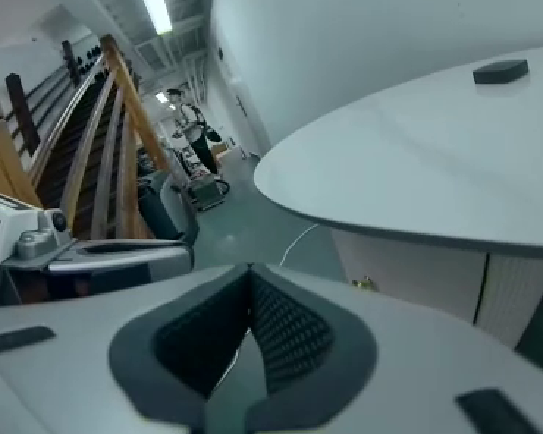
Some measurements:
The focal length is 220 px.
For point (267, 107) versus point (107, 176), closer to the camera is point (107, 176).
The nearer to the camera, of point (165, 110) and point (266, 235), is point (266, 235).
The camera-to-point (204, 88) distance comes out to 3.93 m.
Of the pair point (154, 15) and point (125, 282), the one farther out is point (154, 15).
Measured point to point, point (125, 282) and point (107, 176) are 1.14 m apart.
